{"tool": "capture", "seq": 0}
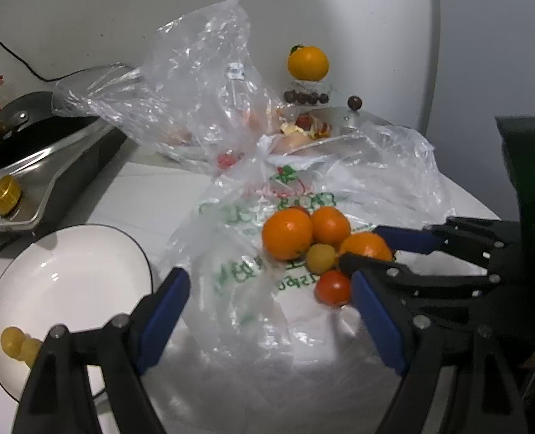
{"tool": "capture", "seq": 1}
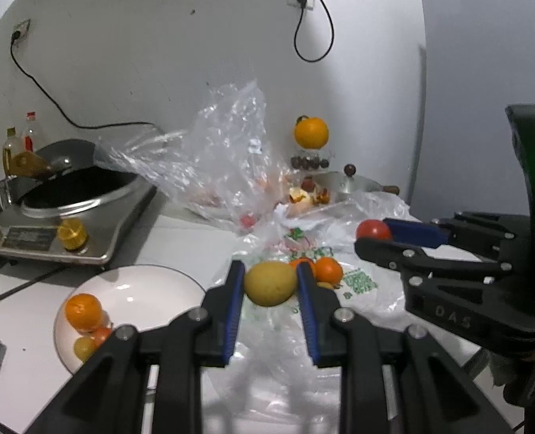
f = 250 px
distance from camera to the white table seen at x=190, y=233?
42.9 centimeters
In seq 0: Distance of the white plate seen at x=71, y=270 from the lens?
17.0 centimeters
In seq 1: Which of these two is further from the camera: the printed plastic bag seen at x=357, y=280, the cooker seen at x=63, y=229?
the printed plastic bag
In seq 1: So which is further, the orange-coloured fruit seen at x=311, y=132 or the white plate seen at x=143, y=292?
the orange-coloured fruit
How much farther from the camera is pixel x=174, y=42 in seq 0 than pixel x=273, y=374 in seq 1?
5.1 centimeters
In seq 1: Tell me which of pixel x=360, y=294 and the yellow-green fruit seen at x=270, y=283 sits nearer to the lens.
the yellow-green fruit seen at x=270, y=283
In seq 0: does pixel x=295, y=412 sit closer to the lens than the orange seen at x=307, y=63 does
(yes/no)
yes
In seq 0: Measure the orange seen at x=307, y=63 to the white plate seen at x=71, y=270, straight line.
55.8 centimeters
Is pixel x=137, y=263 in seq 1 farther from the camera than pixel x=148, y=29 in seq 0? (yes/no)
no
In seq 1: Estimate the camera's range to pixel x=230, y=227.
44.6 centimeters
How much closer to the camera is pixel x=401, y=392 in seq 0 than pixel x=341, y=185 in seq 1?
45.7 centimeters
